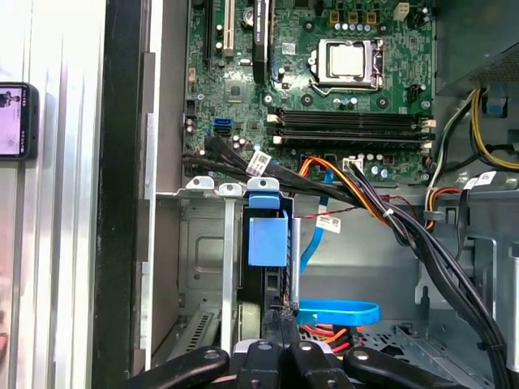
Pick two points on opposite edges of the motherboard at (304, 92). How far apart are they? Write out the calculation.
Real span ≈ 24.4 cm
Edge pixels: (186, 92), (432, 92)
Span in the image = 432 - 186 = 246 px
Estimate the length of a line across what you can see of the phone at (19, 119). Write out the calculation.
Real span ≈ 7.8 cm
Edge pixels: (19, 83), (19, 160)
Span in the image = 160 - 83 = 77 px
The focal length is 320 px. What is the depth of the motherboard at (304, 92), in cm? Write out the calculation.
Depth = focal length * real span / span in the image = 320 * 24.4 / 246 = 31.7 cm
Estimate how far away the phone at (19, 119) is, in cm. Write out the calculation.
Depth = focal length * real span / span in the image = 320 * 7.8 / 77 = 32.4 cm
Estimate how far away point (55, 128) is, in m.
0.333
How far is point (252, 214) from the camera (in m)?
0.176
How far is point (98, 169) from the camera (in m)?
0.157
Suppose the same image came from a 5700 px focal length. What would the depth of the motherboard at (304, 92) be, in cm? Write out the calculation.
Depth = focal length * real span / span in the image = 5700 * 24.4 / 246 = 565.4 cm
